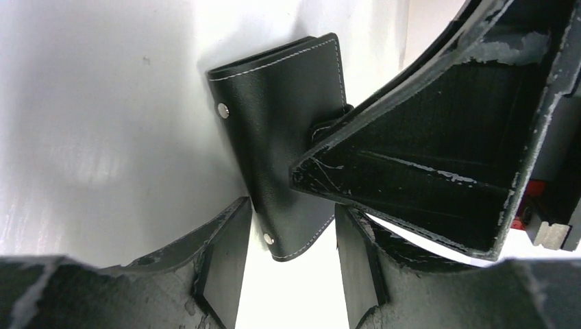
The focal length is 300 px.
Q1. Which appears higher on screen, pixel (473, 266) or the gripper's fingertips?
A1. The gripper's fingertips

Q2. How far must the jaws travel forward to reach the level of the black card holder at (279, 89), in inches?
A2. 1.2

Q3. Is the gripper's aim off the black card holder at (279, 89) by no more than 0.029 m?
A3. No

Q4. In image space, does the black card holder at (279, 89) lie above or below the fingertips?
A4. Above

